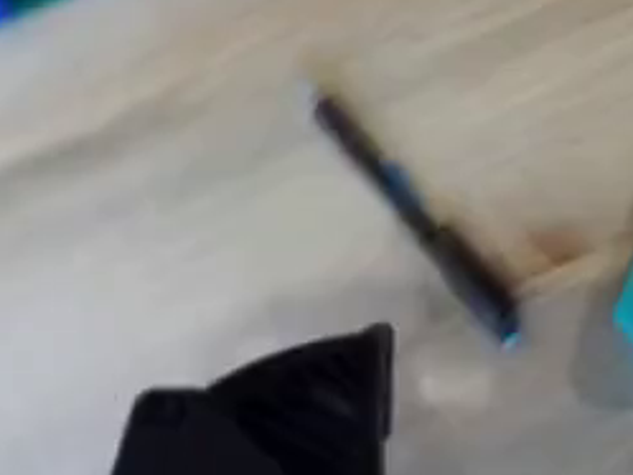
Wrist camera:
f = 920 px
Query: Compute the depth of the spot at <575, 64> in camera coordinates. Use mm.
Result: Roughly 400 mm.
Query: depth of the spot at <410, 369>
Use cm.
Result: Roughly 38.7 cm.
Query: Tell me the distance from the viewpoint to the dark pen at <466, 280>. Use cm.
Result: Roughly 38.1 cm.
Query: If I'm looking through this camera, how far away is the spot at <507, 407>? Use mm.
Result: Roughly 380 mm.
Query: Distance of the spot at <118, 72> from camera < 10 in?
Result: No.
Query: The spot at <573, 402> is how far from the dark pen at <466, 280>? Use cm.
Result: Roughly 6.8 cm.
